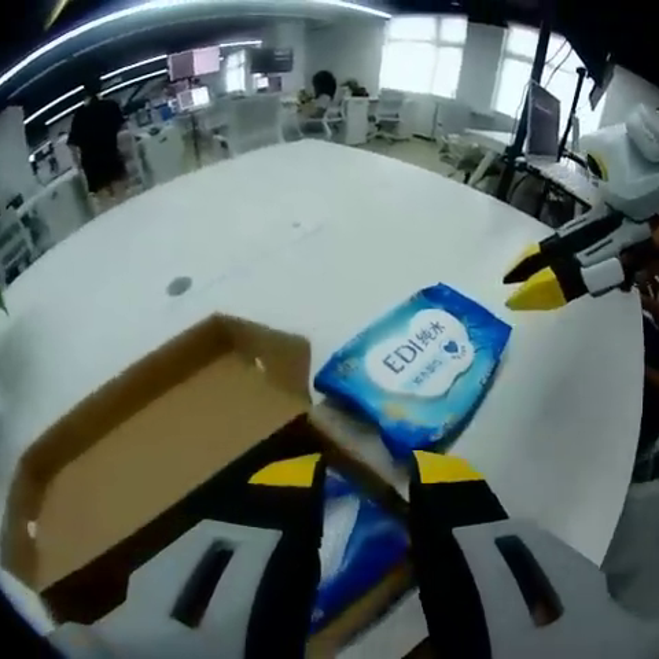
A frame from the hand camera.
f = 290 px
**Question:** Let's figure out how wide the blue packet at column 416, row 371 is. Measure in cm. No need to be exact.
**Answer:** About 12 cm.

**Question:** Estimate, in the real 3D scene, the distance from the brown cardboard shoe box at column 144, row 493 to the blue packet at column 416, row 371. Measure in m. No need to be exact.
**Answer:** That's roughly 0.22 m.

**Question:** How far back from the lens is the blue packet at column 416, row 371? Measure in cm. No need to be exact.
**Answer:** I'd estimate 23 cm.

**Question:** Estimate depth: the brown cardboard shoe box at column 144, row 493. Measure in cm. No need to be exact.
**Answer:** I'd say 11 cm.

